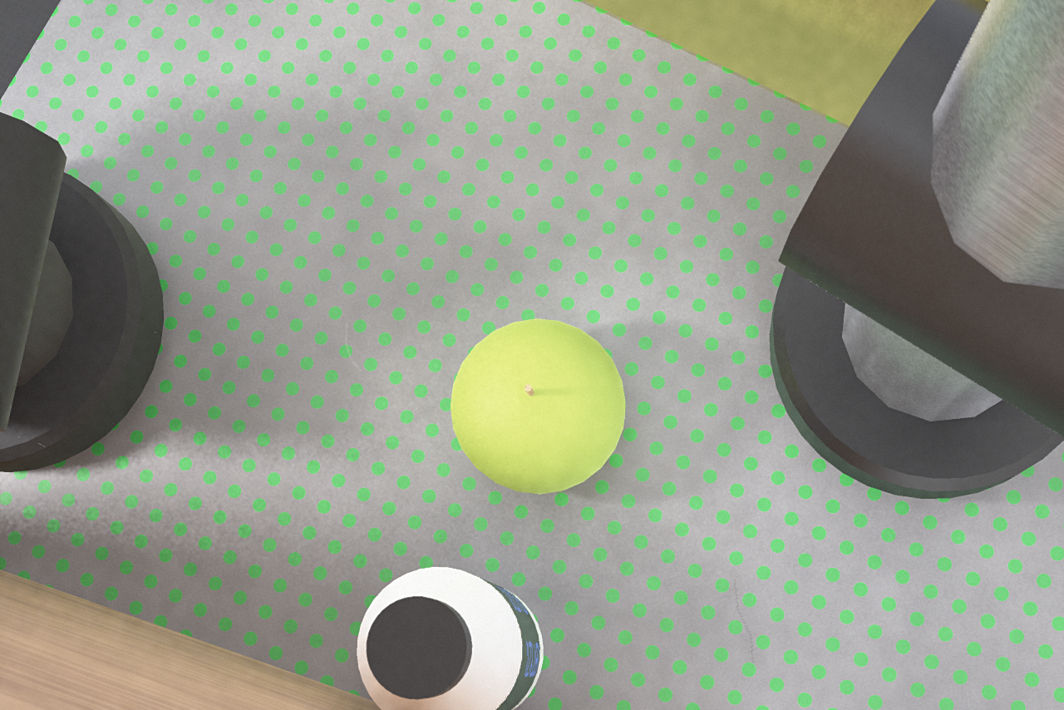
Pixel [498, 409] lies at a distance from the bottle seen at [448, 644] of about 11.3cm.
Seen from the camera, the bottle seen at [448, 644] lies at a depth of 47.5cm.
Between pixel [221, 671] and pixel [603, 495], the object deeper in the scene is pixel [603, 495].
The direct distance between pixel [226, 664] and pixel [909, 567] works out to 25.0cm.
Pixel [909, 567] sits 59.8cm from the camera.
The distance of pixel [838, 335] from pixel [1013, 444] is about 7.2cm.
